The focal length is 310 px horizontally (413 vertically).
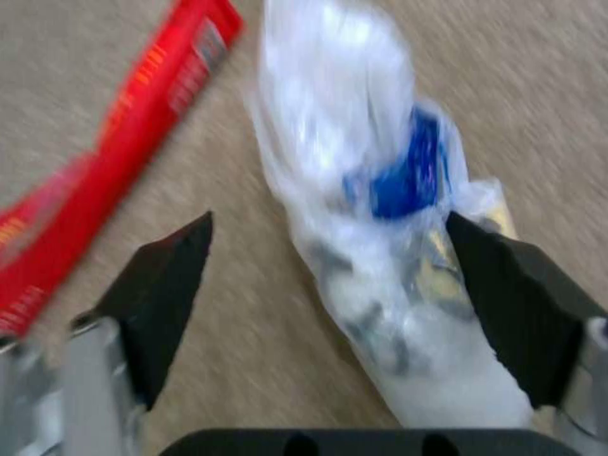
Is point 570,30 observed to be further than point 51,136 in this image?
No

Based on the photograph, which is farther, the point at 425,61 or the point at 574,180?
the point at 425,61

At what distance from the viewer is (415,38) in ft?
0.701

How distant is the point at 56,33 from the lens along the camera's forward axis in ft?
1.080

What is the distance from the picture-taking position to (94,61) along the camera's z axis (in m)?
0.295

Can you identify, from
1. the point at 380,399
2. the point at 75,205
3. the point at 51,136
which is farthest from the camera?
the point at 51,136

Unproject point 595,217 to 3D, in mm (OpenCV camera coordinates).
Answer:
(141, -3, 148)

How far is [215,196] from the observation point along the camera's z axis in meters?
0.205

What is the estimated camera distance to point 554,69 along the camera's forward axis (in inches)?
7.11

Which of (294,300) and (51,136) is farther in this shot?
(51,136)

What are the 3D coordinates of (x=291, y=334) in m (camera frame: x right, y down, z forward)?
(-0.007, 0.043, 0.162)

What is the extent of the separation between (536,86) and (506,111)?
0.071 ft

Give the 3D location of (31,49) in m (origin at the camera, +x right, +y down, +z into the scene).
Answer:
(-0.293, -0.142, 0.329)

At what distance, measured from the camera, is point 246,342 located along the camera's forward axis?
6.52 inches

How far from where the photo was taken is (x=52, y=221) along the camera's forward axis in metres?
0.182

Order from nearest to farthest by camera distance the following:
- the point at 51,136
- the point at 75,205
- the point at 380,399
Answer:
the point at 380,399, the point at 75,205, the point at 51,136

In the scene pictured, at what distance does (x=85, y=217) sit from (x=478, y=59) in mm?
258

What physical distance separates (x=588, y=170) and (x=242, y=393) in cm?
19.7

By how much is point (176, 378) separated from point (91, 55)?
0.270m

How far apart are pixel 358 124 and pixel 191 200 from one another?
4.96 inches

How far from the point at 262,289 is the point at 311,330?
34 millimetres

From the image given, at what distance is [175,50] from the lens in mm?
201

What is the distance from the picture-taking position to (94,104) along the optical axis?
0.272 meters
